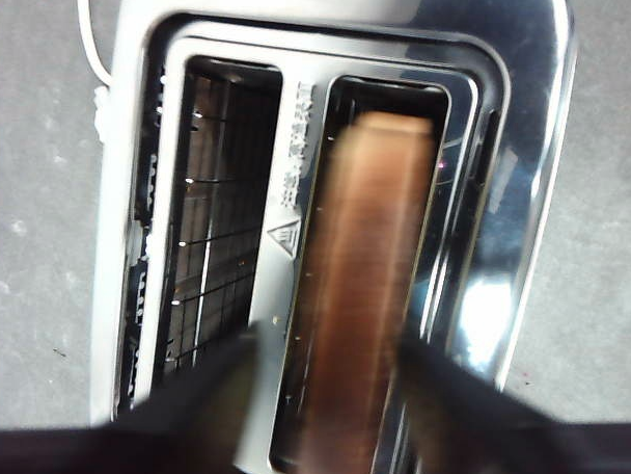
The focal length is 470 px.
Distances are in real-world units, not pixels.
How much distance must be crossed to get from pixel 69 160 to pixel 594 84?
0.40 meters

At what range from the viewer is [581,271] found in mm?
296

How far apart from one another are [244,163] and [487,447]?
17.4cm

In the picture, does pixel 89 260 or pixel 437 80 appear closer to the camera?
pixel 437 80

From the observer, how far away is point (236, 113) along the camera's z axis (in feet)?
0.67

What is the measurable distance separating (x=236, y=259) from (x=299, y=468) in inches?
3.97

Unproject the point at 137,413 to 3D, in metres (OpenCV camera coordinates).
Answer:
(-0.032, 0.031, 0.085)

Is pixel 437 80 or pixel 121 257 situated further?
pixel 121 257

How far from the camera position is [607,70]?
0.28 m

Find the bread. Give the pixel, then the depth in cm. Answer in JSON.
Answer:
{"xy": [361, 290], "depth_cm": 13.8}

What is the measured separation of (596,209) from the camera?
0.29 metres

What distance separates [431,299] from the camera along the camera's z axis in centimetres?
14.6

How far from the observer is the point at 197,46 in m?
0.17

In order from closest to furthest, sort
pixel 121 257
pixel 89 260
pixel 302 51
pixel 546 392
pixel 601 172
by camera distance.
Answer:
1. pixel 302 51
2. pixel 121 257
3. pixel 601 172
4. pixel 546 392
5. pixel 89 260

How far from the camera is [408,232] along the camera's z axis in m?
0.14

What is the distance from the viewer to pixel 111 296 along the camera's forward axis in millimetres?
193

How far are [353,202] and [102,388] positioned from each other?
0.461 feet

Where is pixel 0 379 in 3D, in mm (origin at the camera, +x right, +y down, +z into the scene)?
(-317, 144, 482)
